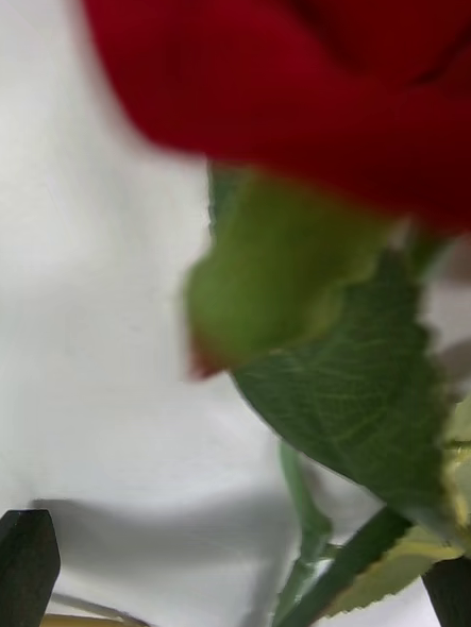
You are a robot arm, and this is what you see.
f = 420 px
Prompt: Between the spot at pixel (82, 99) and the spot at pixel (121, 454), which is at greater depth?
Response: It's the spot at pixel (121, 454).

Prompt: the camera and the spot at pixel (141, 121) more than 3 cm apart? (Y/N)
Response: Y

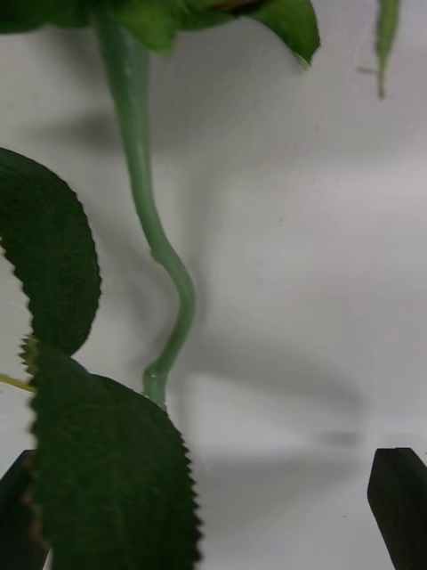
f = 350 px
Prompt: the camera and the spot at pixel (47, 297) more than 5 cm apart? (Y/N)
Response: Y

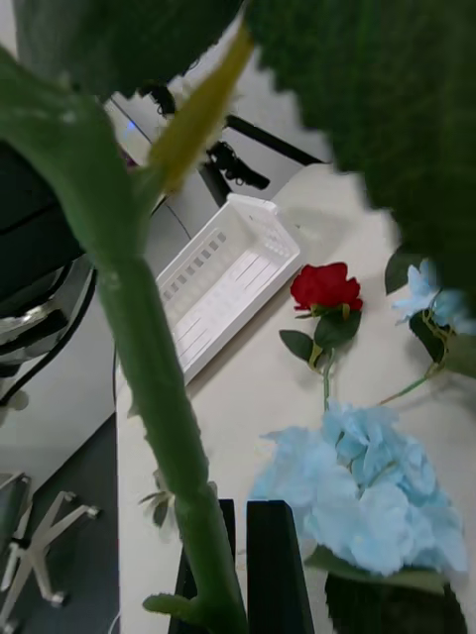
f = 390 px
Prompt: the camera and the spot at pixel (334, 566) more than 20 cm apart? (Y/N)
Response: Y

